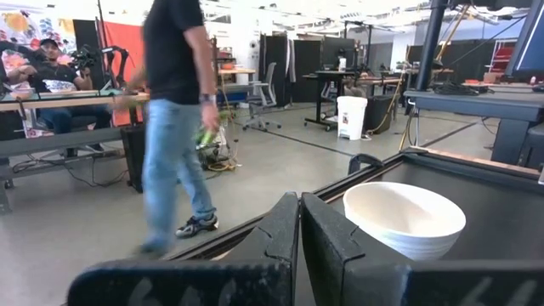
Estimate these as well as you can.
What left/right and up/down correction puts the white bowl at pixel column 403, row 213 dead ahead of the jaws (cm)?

right 18.3 / down 16.7

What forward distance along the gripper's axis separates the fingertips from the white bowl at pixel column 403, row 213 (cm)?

26.2

